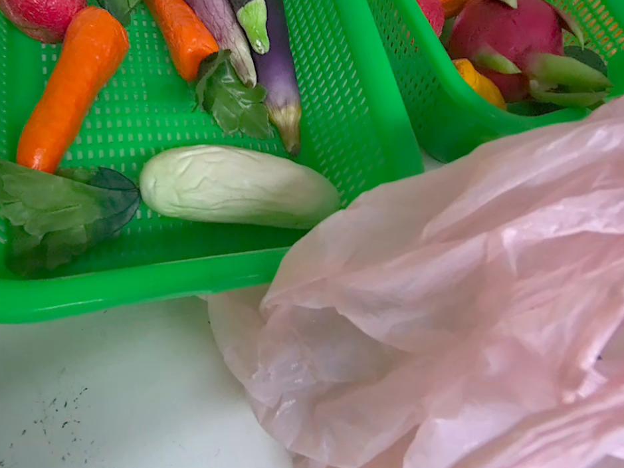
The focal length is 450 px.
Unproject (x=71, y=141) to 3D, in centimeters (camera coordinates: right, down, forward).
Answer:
(-15.7, -5.6, 30.1)

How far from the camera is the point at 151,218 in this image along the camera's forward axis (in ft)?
1.004

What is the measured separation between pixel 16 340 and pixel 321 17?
0.930 ft

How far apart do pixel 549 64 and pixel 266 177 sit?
0.230 m

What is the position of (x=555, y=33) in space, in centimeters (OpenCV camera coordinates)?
(20.3, -15.5, 36.6)

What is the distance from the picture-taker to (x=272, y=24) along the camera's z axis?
35.2 cm

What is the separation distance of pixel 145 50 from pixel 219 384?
248 mm

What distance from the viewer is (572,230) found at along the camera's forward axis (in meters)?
0.104

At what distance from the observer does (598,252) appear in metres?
0.103

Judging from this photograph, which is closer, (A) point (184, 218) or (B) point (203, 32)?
(A) point (184, 218)

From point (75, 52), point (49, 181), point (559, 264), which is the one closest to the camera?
point (559, 264)

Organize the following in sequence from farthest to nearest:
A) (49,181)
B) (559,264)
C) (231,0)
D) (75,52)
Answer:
(231,0) > (75,52) > (49,181) > (559,264)

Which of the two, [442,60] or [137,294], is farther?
[442,60]

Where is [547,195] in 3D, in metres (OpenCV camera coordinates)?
(0.064, -0.010, 0.118)

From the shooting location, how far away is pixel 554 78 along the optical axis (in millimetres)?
329

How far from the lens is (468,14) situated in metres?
0.397

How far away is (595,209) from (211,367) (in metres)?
0.233

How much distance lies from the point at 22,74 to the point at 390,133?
255mm

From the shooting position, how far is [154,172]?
27.5 cm

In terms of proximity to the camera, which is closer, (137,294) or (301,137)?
(137,294)

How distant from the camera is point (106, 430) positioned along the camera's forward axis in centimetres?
25.1

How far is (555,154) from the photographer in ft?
0.391

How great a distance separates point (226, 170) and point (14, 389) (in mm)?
163
